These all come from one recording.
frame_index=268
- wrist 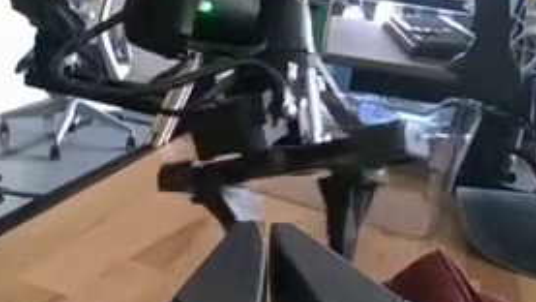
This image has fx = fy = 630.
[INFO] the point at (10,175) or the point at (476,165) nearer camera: the point at (476,165)
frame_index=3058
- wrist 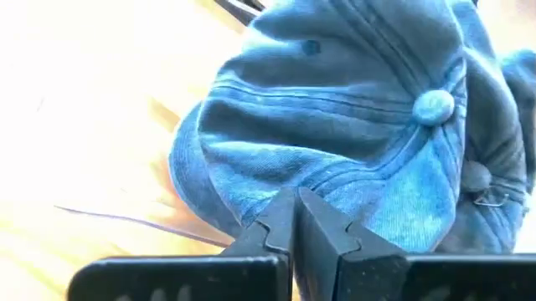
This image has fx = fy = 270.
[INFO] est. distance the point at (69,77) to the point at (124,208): 12.2 cm
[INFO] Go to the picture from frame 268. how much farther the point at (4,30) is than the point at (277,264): 289.2 cm
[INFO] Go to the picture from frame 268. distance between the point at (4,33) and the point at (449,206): 283.4 cm
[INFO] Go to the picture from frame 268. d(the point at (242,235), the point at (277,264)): 0.7 cm
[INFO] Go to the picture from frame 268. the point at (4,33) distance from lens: 299.3 cm
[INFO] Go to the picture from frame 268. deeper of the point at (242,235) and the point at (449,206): the point at (449,206)
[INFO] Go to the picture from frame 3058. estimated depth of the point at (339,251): 6.0 cm
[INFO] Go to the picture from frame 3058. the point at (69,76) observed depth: 23.1 cm
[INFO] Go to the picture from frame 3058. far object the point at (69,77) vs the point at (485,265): the point at (69,77)
